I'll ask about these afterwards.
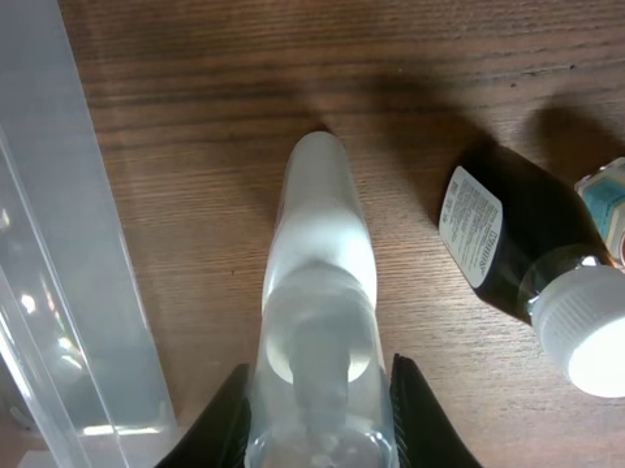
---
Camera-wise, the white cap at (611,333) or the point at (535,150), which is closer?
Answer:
Should be the white cap at (611,333).
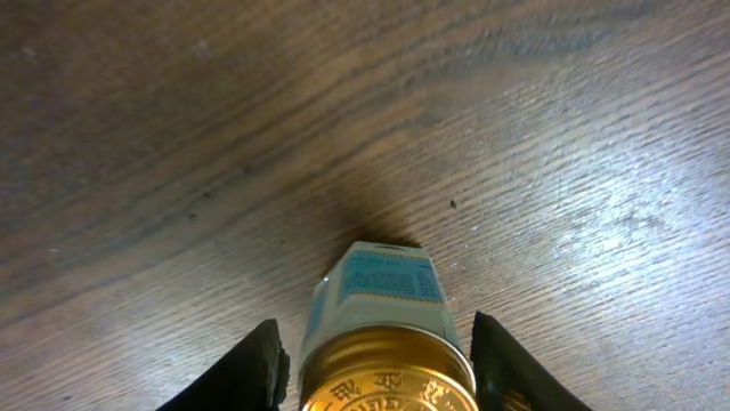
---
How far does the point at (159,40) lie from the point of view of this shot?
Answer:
The camera is 3.8 inches from the point at (159,40).
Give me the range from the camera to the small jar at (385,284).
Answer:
It's roughly 3.5 inches from the lens.
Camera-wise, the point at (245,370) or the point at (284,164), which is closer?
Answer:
The point at (245,370) is the nearer one.
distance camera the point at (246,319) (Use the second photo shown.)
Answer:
About 5.1 inches.
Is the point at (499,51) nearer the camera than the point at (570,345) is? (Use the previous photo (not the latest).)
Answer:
no
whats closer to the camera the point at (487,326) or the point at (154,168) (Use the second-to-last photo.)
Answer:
The nearer one is the point at (154,168).
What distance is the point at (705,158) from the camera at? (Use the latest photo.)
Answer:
The depth is 4.1 inches.
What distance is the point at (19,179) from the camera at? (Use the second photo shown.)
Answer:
That's 4.4 inches.
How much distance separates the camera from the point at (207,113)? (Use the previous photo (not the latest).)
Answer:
Estimated at 7.4 inches.
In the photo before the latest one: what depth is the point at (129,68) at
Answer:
7.0 inches.
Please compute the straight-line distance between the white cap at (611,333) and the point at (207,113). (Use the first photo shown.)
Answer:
It comes to 6.5 inches.
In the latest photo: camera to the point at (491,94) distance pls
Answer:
It's 3.9 inches away.
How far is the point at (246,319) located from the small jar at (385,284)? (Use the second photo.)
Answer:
2.6 inches or so.
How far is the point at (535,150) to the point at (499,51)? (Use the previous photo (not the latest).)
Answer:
Close to 1.9 inches.
